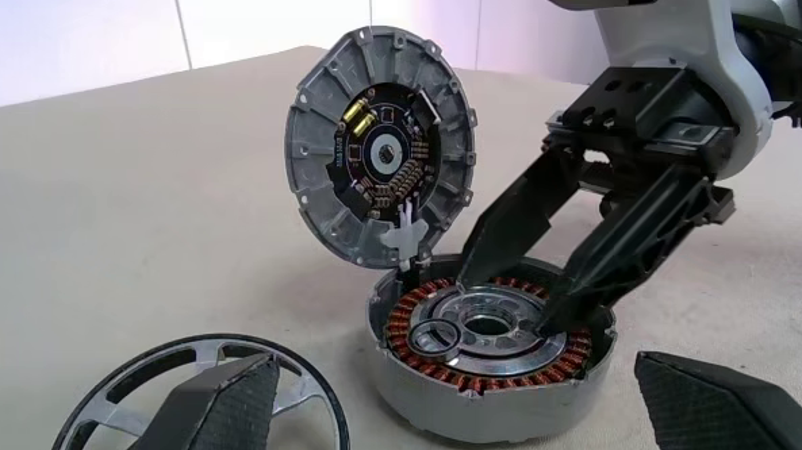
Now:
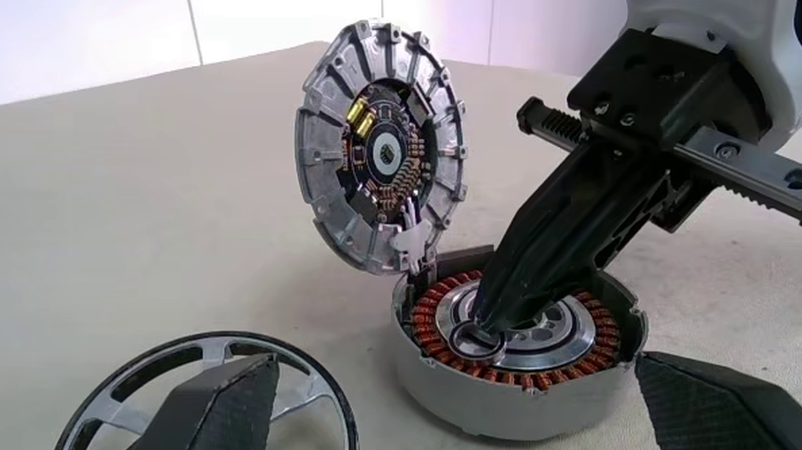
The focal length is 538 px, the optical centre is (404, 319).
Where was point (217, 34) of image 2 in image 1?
[208, 36]
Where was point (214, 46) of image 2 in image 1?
[203, 51]
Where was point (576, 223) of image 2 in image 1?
moved
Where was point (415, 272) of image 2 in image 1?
[405, 269]
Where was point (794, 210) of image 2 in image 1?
moved
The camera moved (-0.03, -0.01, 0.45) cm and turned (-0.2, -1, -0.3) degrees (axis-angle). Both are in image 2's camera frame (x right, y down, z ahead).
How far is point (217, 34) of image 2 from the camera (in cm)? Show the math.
In image 1: (208, 36)
Lens distortion: small
Without the rotation = (208, 36) rotated by (0.2, 1, 0.3) degrees = (220, 34)
Parallax in x = 220 - 217 = 3 px, too small to triangulate
Depth ≈ 73.1 cm
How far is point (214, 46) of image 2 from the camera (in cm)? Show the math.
In image 1: (203, 51)
Lens distortion: small
Without the rotation = (203, 51) rotated by (0.2, 1, 0.3) degrees = (215, 49)
Parallax in y = 49 - 46 = 3 px, too small to triangulate
Depth ≈ 73.6 cm
